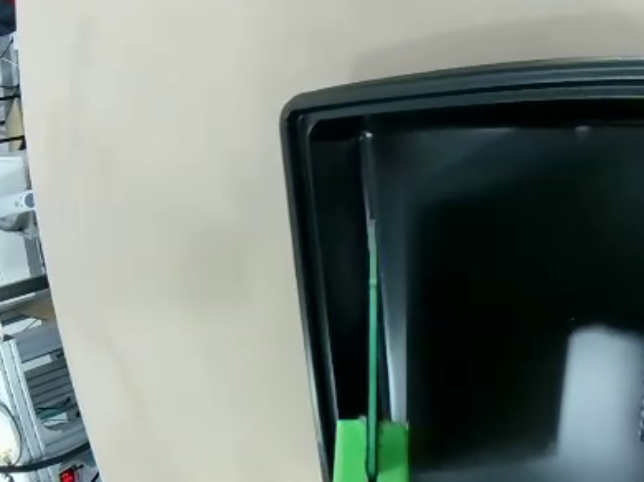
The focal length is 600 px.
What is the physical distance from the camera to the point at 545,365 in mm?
178

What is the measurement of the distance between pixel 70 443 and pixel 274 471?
126.3cm

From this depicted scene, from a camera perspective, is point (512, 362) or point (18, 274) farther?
point (18, 274)

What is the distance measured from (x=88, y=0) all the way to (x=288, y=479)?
12.21 inches

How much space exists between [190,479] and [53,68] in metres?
0.302

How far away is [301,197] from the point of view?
0.200 metres

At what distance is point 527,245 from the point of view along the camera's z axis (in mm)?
175

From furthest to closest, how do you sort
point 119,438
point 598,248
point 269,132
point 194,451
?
1. point 119,438
2. point 194,451
3. point 269,132
4. point 598,248

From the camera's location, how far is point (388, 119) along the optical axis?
7.30 inches

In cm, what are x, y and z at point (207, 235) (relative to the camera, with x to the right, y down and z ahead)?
(-5.7, -0.3, 29.0)

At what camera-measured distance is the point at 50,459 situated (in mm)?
1267

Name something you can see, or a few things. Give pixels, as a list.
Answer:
- BCB (372, 314)

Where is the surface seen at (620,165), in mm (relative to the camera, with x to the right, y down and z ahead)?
(82, -22, 150)

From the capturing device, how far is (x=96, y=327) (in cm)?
40.9

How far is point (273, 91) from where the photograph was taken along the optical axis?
0.240m

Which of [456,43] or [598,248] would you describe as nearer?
[598,248]

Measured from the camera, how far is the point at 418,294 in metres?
0.207

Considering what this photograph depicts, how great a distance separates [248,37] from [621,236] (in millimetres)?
172
